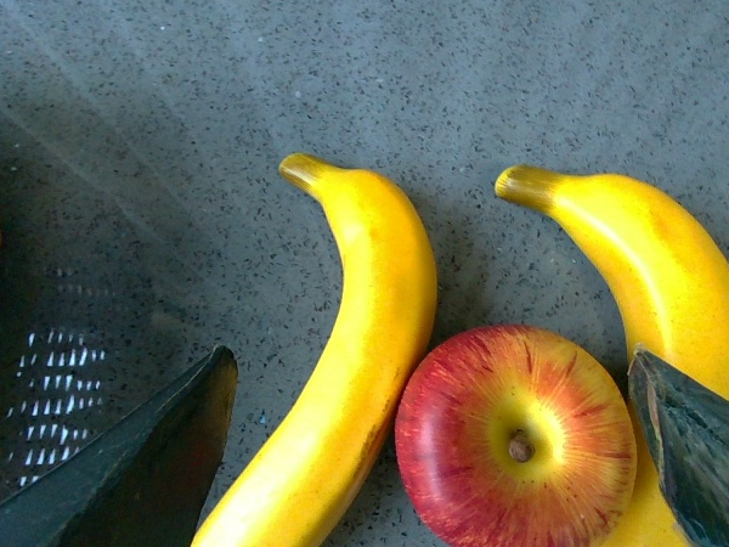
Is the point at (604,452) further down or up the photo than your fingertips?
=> Down.
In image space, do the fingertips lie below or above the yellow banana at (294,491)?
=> Above.
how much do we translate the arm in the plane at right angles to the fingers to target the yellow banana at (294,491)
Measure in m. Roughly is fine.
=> 0.04 m left / 0.07 m down.
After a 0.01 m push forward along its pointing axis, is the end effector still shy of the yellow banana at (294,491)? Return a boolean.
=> True
